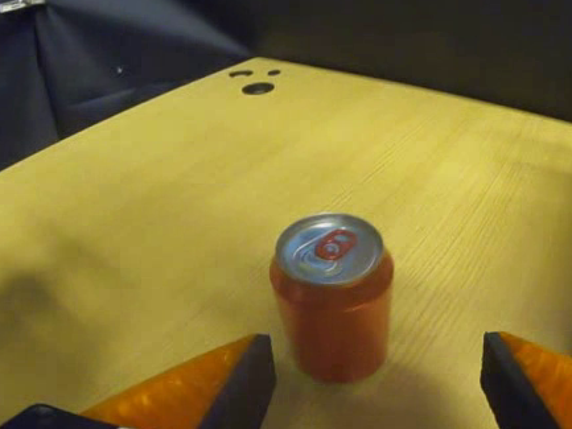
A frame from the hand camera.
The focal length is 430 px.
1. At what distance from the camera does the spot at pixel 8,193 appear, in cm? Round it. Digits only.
50
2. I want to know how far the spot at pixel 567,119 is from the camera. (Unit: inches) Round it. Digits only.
19
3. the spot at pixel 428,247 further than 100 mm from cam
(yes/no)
Yes.
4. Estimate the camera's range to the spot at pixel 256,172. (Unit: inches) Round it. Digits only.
18
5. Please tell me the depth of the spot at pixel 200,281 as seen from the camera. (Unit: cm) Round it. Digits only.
34
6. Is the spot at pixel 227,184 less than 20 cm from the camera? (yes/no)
No.
